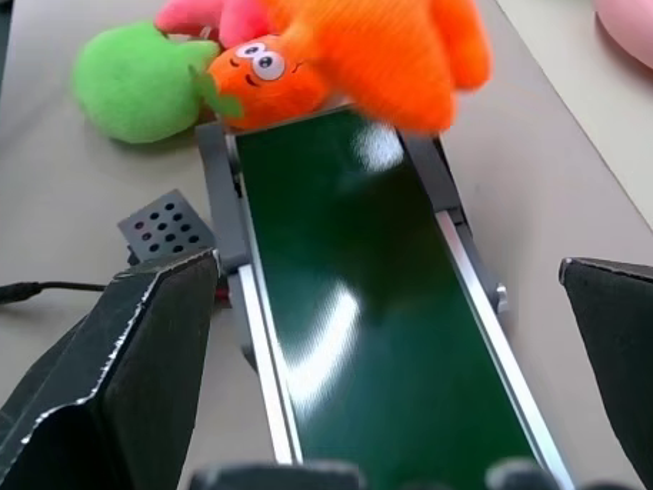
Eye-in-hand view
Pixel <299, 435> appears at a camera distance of 20.4 cm.
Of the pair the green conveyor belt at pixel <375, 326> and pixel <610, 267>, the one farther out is the green conveyor belt at pixel <375, 326>.
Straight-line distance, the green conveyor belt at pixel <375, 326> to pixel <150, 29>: 27.2 cm.
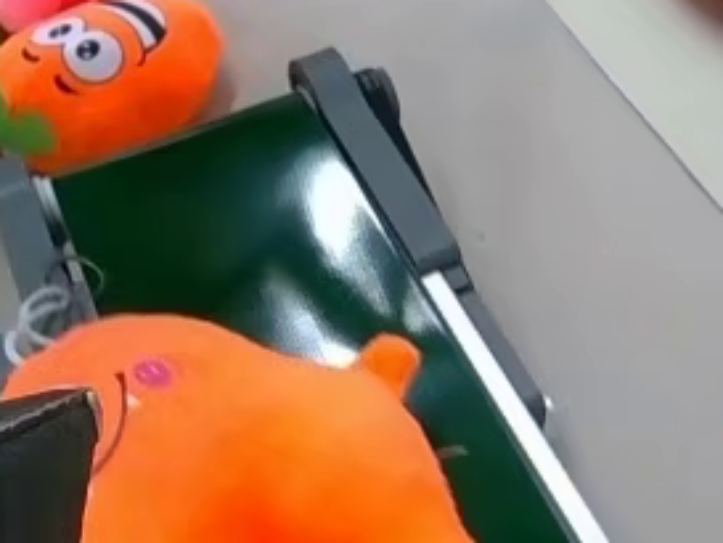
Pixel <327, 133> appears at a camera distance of 30.3 cm.
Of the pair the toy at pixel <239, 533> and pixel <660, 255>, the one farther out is pixel <660, 255>.
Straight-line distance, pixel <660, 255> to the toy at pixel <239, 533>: 19.8 cm.
